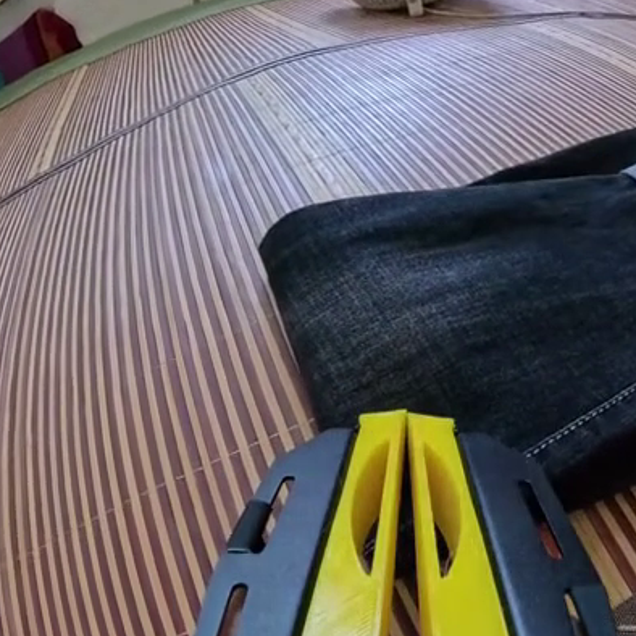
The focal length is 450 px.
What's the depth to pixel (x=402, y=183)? 43.0 centimeters
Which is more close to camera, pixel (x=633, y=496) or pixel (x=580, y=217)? Pixel (x=633, y=496)
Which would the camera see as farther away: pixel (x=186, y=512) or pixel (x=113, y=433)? Pixel (x=113, y=433)
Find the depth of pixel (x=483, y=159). 43.7 centimeters
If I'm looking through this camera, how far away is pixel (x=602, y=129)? 44.8 centimeters
